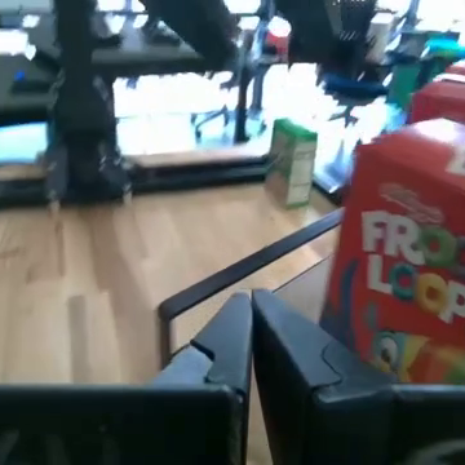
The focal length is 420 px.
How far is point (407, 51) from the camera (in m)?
2.75
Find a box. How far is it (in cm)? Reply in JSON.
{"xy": [289, 176], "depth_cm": 62.9}
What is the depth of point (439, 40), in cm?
285.9
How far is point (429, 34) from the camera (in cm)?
282.5
